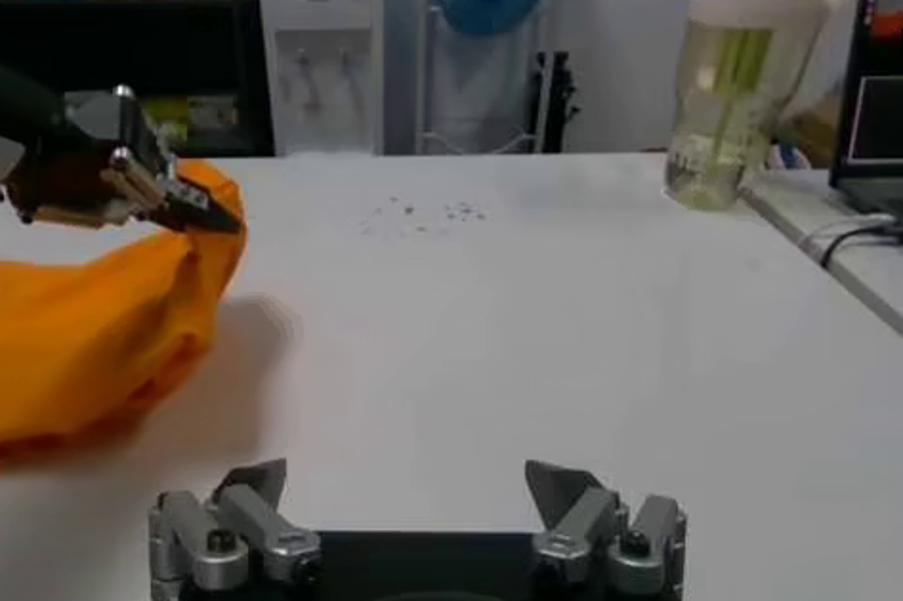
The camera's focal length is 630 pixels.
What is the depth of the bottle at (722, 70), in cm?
54.9
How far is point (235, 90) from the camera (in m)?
1.915
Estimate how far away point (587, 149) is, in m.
2.032
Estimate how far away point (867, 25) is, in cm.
57.5
